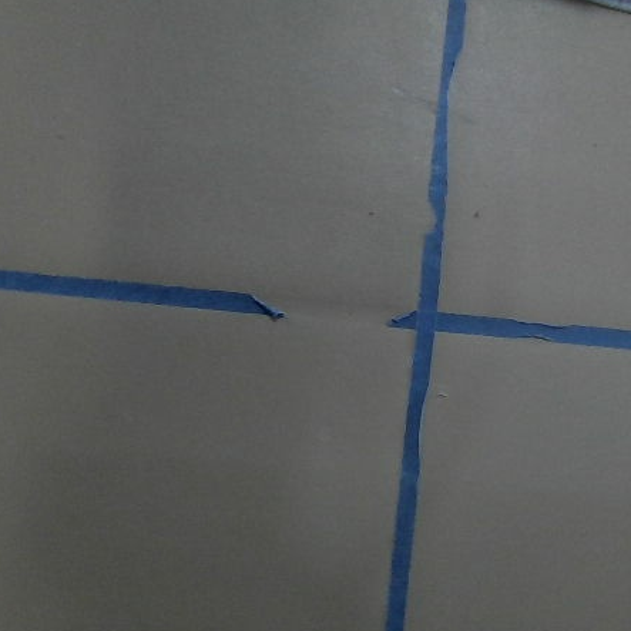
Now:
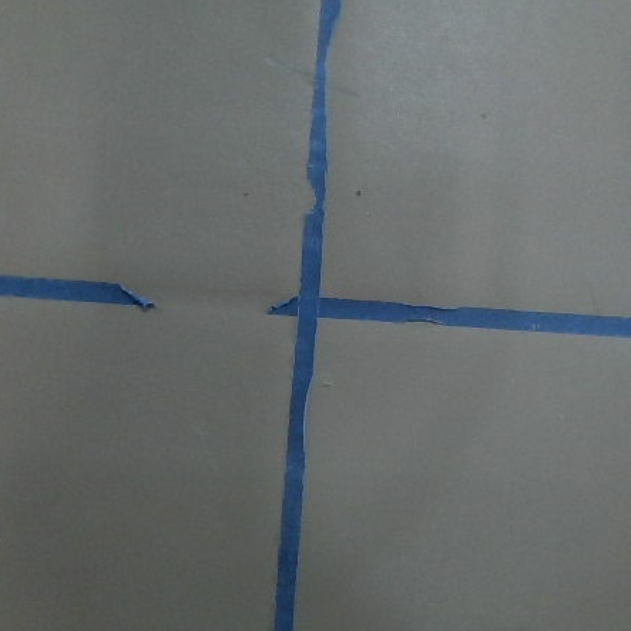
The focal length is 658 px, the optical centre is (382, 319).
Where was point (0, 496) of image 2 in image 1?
[133, 491]
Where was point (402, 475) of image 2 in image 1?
[512, 484]
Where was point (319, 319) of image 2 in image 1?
[437, 333]
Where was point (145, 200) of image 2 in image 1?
[278, 216]
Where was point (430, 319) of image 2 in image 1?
[541, 336]
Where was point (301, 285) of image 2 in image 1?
[420, 300]
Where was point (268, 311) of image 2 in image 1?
[389, 323]
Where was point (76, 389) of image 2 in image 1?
[208, 392]
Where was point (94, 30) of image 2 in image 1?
[235, 58]
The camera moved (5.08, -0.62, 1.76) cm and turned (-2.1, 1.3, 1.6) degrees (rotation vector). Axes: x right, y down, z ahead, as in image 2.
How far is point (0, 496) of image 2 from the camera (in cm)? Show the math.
Match in image 1: (133, 491)
Lens distortion: small
With the camera's turn undone = (133, 491) rotated by (2.1, -1.3, -1.6) degrees = (123, 474)
Disparity in x = 123 − 0 = 123 px
Pixels from centre = 123 − 382 = -259 px
Depth = (focal length × move right − pixels from centre × move ahead) ÷ disparity = (658 × 5.08 − (-259) × 1.76) ÷ 123 = (3342.64 − (-455.84)) ÷ 123 = 3798.48 ÷ 123 = 30.9 cm
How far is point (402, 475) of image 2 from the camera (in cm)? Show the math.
Match in image 1: (512, 484)
Lens distortion: small
With the camera's turn undone = (512, 484) rotated by (2.1, -1.3, -1.6) degrees = (500, 455)
Disparity in x = 500 − 402 = 98 px
Pixels from centre = 500 − 382 = 118 px
Depth = (focal length × move right − pixels from centre × move ahead) ÷ disparity = (658 × 5.08 − 118 × 1.76) ÷ 98 = (3342.64 − 207.68) ÷ 98 = 3134.96 ÷ 98 = 32.0 cm
